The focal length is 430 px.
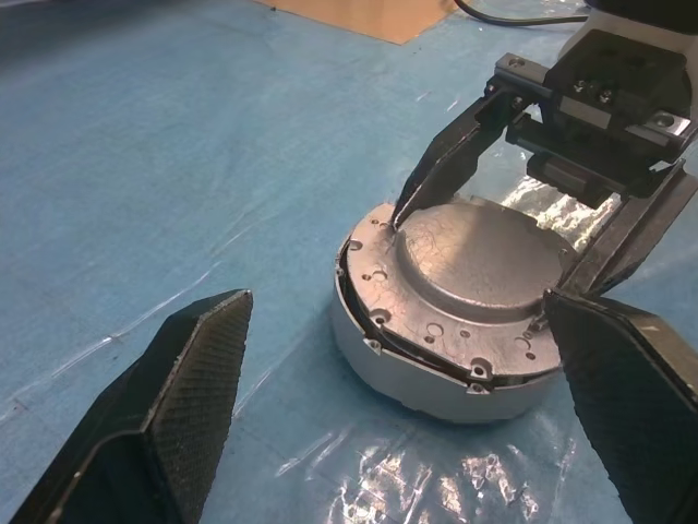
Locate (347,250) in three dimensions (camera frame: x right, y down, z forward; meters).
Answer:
(-0.002, -0.006, 0.168)

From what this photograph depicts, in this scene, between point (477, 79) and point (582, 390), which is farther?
point (477, 79)

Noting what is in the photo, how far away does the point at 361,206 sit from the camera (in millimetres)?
236

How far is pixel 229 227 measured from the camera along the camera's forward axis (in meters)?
0.220

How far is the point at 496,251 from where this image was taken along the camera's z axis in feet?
0.506

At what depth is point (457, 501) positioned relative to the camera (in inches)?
5.50

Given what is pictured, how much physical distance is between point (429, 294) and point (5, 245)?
204 millimetres

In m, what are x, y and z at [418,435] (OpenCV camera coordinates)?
(0.024, 0.060, 0.154)

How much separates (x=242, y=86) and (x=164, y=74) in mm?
66

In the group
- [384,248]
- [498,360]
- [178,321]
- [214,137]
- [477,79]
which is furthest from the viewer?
[477,79]

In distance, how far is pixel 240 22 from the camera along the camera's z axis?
0.414 meters

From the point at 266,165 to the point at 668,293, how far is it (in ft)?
0.721

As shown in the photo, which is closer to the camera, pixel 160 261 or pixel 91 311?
pixel 91 311

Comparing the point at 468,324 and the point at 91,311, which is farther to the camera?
the point at 91,311

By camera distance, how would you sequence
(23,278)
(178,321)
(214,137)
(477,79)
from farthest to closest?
(477,79) > (214,137) > (23,278) > (178,321)

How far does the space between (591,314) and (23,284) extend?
0.725 ft

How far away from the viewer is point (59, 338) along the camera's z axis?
6.80 inches

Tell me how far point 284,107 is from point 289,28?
0.497ft

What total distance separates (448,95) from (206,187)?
0.201m

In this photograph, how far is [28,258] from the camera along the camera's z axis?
0.201 meters

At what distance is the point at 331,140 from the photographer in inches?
11.01

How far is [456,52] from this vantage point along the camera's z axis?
0.388m

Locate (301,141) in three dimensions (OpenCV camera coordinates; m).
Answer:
(-0.032, -0.080, 0.276)
